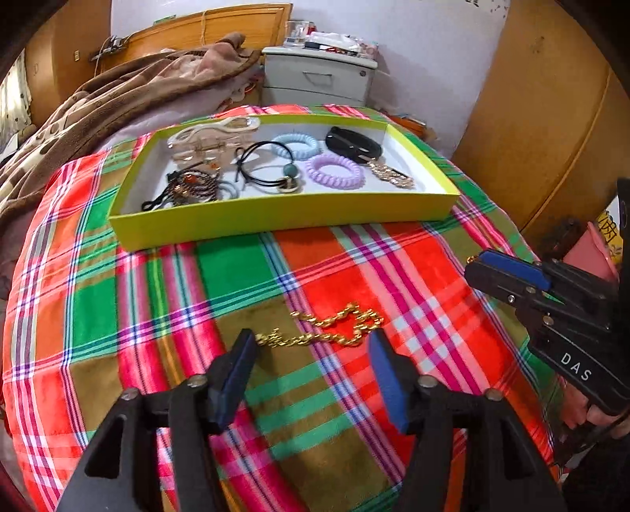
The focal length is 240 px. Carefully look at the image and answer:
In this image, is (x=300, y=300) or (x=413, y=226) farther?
(x=413, y=226)

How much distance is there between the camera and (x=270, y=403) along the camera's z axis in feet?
0.347

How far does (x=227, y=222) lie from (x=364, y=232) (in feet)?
0.327

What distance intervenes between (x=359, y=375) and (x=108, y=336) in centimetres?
15.2

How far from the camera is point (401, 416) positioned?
66 millimetres

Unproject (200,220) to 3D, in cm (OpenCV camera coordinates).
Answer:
(-6.9, -3.1, 13.7)

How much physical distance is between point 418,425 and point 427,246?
152 millimetres

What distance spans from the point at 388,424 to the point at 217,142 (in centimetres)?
24.4

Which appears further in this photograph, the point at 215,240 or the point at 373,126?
the point at 373,126

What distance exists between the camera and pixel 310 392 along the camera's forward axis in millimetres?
112

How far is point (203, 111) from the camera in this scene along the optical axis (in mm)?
496

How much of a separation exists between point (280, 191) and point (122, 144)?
0.859 feet

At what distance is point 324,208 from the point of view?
0.518 feet

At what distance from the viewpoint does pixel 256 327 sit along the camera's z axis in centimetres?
12.7

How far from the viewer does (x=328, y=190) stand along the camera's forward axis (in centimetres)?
19.9

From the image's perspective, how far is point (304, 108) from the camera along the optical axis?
312mm

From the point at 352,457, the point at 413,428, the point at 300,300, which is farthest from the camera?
the point at 300,300

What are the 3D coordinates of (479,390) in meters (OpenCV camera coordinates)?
(0.111, 0.079, 0.117)

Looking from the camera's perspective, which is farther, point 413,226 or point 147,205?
point 413,226

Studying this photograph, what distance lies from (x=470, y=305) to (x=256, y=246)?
164 mm

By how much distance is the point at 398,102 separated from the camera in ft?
2.971

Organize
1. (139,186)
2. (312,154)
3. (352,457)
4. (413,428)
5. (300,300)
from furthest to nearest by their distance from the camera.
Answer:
(312,154), (139,186), (300,300), (352,457), (413,428)

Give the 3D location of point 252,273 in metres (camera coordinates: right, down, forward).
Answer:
(-0.036, 0.001, 0.146)
